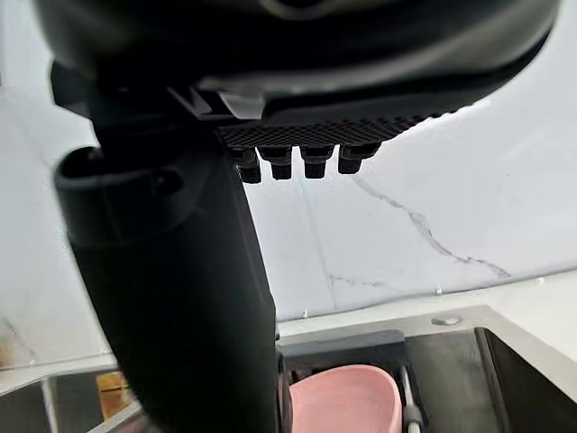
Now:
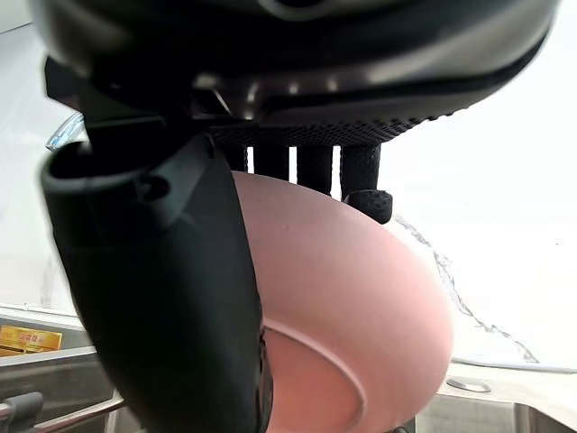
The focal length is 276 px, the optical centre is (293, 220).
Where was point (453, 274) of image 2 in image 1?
[428, 226]
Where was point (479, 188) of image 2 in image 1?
[433, 146]
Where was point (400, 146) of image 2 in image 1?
hidden
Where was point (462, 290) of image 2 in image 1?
[438, 237]
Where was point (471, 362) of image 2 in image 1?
[458, 290]
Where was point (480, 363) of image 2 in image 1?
[465, 289]
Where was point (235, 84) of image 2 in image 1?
on the gripper
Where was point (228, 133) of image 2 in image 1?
on the gripper
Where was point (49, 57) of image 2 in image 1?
on the gripper
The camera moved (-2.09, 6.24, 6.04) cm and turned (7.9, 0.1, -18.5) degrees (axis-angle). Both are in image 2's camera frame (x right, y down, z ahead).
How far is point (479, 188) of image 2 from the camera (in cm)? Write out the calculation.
In image 1: (433, 146)
Lens distortion: small
With the camera's turn undone = (433, 146) rotated by (-7.9, -0.1, 18.5) degrees = (440, 232)
Parallax in y = 232 − 188 = 44 px
Pixels from centre = 232 − 220 = 12 px
Depth = (focal length × move down − pixels from centre × move ahead) / parallax = (276 × 6.24 − 12 × 6.04) / 44 = (1722.24 − 72.48) / 44 = 1649.76 / 44 = 37.5 cm
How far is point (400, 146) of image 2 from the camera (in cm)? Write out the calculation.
In image 1: hidden, so can't triangulate
Estimated depth ≈ 42.1 cm
